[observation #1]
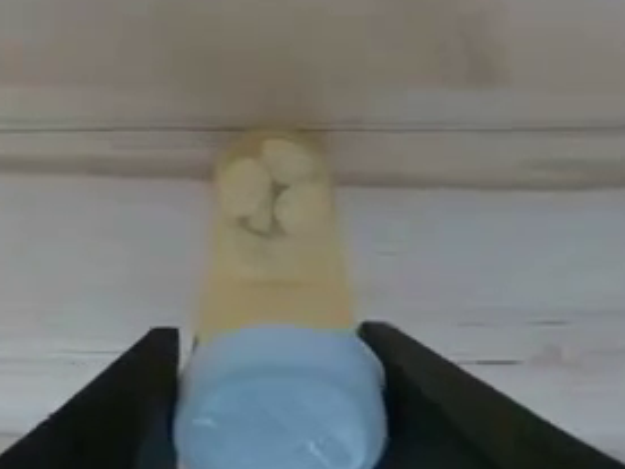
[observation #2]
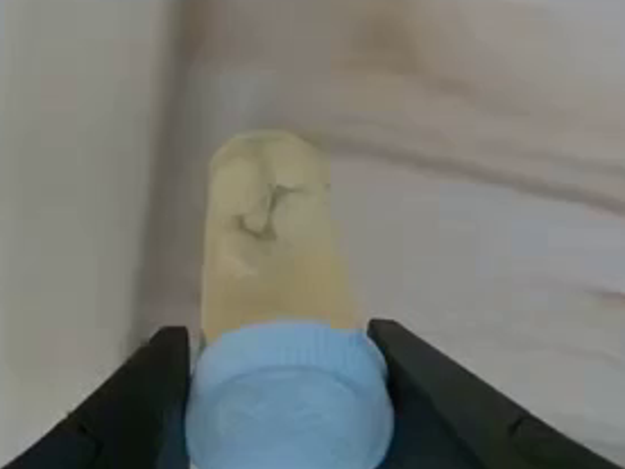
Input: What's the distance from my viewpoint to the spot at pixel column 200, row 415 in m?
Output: 0.083
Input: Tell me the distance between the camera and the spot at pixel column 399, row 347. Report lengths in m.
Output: 0.098
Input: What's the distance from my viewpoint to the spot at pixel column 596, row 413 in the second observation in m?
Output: 0.256
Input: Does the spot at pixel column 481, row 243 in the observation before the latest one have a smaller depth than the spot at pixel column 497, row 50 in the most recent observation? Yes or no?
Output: Yes
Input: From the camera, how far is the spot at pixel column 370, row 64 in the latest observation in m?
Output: 0.208
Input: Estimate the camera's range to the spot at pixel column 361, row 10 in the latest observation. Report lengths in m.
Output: 0.202
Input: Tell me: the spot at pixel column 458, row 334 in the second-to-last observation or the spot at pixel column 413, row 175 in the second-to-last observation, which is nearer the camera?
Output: spot at pixel column 413, row 175 in the second-to-last observation
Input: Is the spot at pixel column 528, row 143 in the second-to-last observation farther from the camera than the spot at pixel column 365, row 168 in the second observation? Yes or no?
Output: No
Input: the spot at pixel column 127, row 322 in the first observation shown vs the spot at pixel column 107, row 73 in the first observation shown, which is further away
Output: spot at pixel column 127, row 322 in the first observation shown
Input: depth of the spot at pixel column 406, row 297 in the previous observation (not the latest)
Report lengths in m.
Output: 0.164
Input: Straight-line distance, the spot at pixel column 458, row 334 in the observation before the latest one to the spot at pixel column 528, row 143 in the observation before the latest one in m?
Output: 0.049
